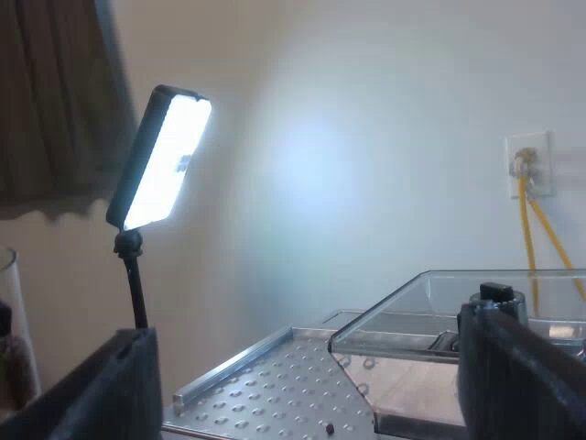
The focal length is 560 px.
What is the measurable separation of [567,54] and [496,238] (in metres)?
0.362

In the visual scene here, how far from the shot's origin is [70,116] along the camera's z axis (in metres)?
1.775

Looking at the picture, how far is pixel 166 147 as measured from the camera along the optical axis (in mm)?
1070

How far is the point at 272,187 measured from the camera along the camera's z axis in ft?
4.638

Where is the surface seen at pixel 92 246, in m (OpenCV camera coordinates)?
(-0.705, 0.053, 1.897)

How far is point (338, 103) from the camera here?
4.206 feet

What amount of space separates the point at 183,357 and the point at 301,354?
4.186ft

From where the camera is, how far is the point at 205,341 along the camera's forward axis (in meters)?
1.615

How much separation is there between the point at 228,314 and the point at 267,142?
49.5 cm

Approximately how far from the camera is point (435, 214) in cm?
118.9

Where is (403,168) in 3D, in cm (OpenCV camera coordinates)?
(22.2, -13.5, 121.5)

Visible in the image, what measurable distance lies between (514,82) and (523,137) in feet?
0.345

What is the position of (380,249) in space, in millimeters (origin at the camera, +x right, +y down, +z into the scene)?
(180, 44, 1269)

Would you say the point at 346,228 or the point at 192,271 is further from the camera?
the point at 192,271

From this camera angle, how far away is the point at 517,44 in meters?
1.069

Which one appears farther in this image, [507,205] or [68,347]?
[68,347]

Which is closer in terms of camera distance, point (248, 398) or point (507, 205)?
point (248, 398)

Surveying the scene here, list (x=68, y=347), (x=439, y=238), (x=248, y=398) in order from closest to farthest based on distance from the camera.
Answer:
1. (x=248, y=398)
2. (x=439, y=238)
3. (x=68, y=347)

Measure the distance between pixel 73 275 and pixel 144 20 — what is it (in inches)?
36.21

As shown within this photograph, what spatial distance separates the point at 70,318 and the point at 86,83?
0.836 metres

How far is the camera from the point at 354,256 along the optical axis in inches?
51.47

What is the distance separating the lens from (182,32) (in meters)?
1.499

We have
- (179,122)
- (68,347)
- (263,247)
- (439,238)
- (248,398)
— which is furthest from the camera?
(68,347)
